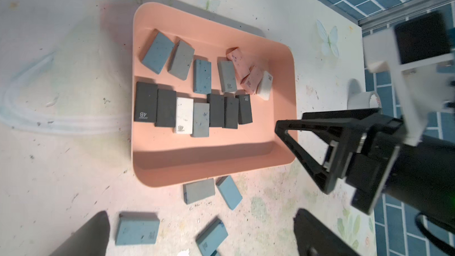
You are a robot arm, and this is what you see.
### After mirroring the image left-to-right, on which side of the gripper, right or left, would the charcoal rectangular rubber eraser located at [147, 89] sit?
right

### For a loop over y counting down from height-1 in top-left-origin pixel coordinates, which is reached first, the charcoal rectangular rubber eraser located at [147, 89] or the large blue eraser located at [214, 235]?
the large blue eraser

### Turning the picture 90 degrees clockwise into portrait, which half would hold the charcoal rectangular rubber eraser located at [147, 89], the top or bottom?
top

